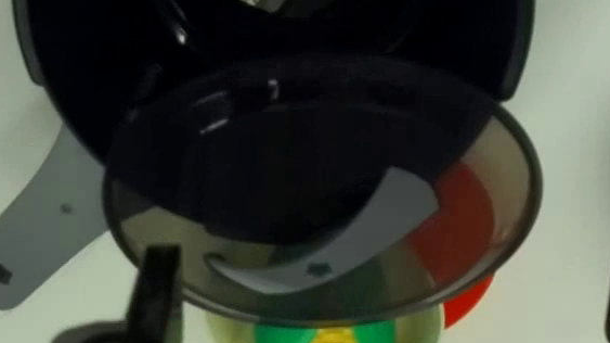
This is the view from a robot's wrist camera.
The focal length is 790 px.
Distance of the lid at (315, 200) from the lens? approx. 19.3 centimeters
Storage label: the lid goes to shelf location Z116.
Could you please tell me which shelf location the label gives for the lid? The label gives shelf location Z116 for the lid.
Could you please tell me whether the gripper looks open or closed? It appears to be open.
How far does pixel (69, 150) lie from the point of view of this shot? approx. 20.8 centimeters
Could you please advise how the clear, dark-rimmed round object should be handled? Gently, keeping it steady and level.
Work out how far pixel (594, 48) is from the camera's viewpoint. approx. 26.2 centimeters
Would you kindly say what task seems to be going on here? The robot seems to be moving a clear lid onto or off a dark pot.
